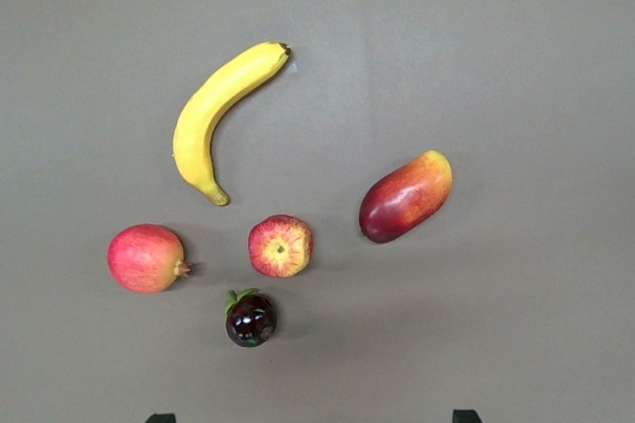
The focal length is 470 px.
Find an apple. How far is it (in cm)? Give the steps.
Pixel: (280, 244)
Opposite edges: (248, 245), (312, 245)
Apparent size = 312 - 248 = 64 px
Physical size ≈ 6.8 cm
Depth = focal length × physical size / apparent size = 470 × 6.8 / 64 = 49.9 cm
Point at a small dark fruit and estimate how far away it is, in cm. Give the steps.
Pixel: (251, 312)
Opposite edges: (251, 289), (251, 346)
Apparent size = 346 - 289 = 57 px
Physical size ≈ 6.5 cm
Depth = focal length × physical size / apparent size = 470 × 6.5 / 57 = 53.6 cm
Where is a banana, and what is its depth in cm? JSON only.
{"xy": [262, 60], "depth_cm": 48.3}
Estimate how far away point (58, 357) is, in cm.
58.0
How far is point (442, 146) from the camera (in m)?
0.537
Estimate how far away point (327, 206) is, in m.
0.548
